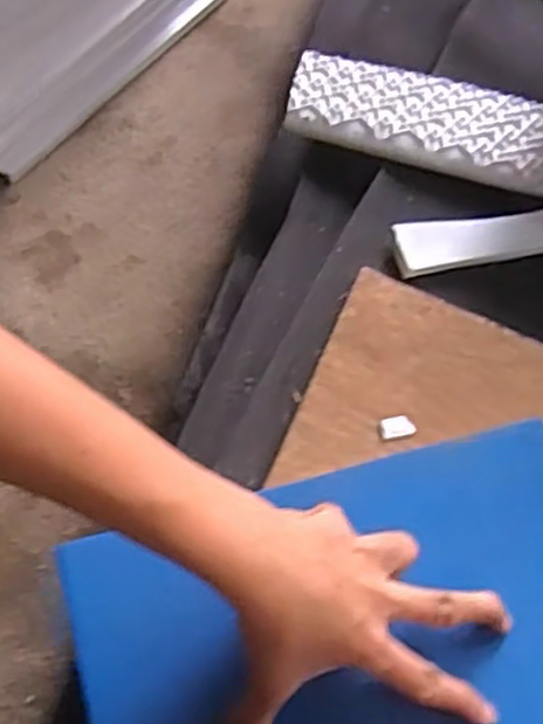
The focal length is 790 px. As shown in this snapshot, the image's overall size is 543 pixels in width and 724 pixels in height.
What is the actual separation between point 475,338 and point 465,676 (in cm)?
19.5

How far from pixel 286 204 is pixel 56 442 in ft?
1.11

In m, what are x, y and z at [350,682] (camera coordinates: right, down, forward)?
(0.035, 0.157, 0.439)

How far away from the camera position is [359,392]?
1.670ft

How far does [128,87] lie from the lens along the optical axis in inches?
26.21

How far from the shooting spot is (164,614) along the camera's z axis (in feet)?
1.40

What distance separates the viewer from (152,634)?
0.42 meters

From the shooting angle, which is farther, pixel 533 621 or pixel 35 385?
pixel 533 621

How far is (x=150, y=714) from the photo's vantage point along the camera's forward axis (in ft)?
1.35

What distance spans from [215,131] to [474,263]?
249 mm

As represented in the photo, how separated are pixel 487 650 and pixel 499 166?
0.31m

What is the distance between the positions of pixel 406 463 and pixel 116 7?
0.41 metres

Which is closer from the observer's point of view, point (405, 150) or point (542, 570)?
point (542, 570)

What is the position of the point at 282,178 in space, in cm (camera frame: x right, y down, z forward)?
(0.7, -14.1, 59.3)

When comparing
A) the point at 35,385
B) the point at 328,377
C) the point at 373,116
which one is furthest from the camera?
the point at 373,116

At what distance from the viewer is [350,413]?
1.654 ft

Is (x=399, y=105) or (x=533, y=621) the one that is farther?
(x=399, y=105)

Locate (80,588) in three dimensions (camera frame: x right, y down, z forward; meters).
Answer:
(-0.102, 0.116, 0.424)

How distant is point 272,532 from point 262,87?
455 millimetres

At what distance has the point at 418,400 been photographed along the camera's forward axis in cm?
51.5

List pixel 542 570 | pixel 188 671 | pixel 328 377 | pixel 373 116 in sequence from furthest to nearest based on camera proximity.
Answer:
pixel 373 116 > pixel 328 377 > pixel 542 570 > pixel 188 671

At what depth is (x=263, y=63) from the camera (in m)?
0.70

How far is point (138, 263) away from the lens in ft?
2.04
